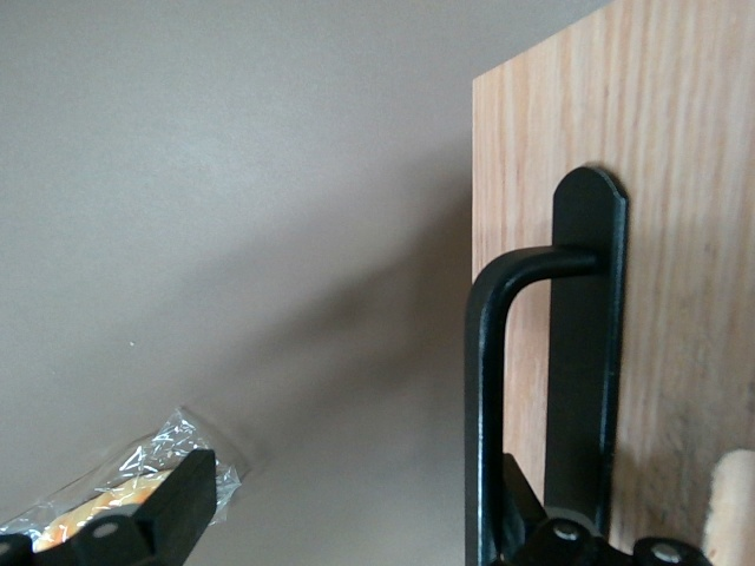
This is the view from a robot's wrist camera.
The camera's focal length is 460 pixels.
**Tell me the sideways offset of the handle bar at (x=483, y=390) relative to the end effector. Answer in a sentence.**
The left/right gap between the gripper fingers and the handle bar at (x=483, y=390) measures 3.9 cm to the right.

